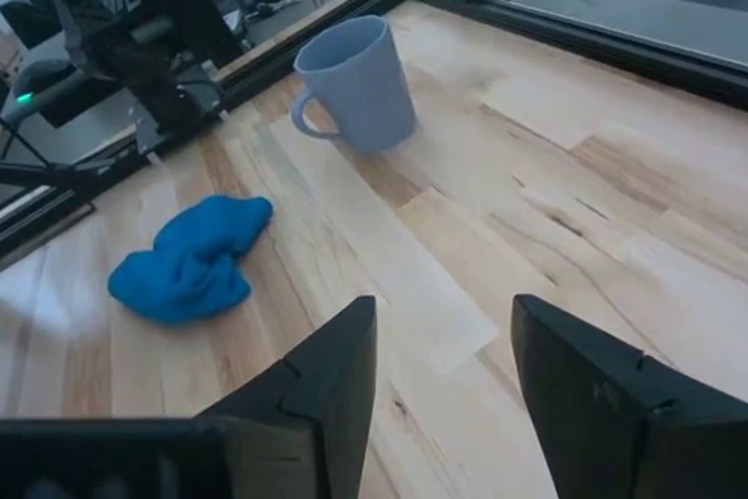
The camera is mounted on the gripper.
Input: Tell me how wide the grey-blue mug seen at <376, 111> is. Use mm.
Output: 101 millimetres
